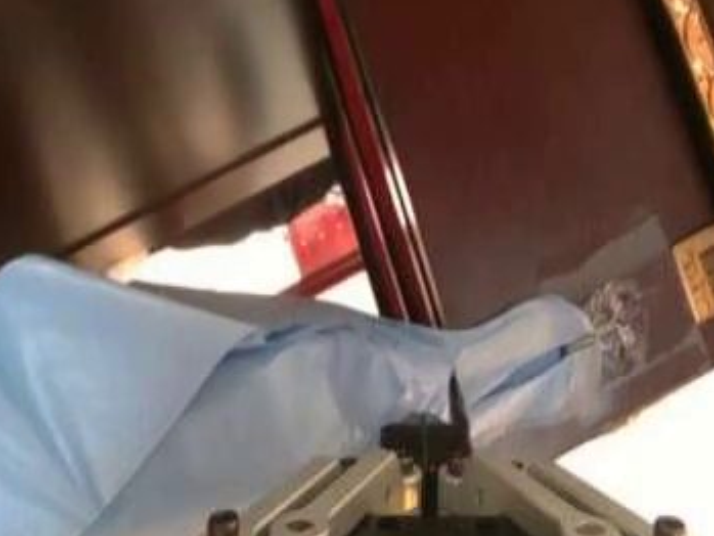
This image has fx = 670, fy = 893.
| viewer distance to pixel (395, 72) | 293mm |
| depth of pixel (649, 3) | 288mm |
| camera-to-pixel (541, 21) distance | 292mm |
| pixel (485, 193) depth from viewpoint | 288mm |
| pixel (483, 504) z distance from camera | 169mm |
